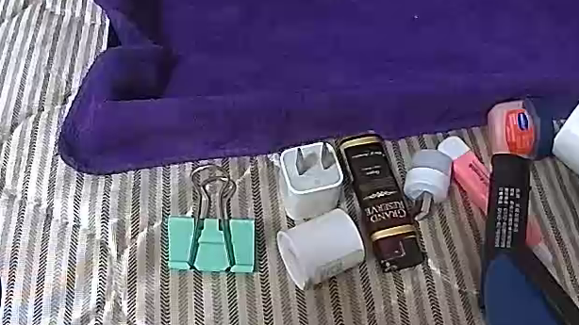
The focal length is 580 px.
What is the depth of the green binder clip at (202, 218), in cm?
27.6
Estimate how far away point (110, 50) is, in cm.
31.2
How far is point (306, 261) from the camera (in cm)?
24.4
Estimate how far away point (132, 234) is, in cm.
27.9
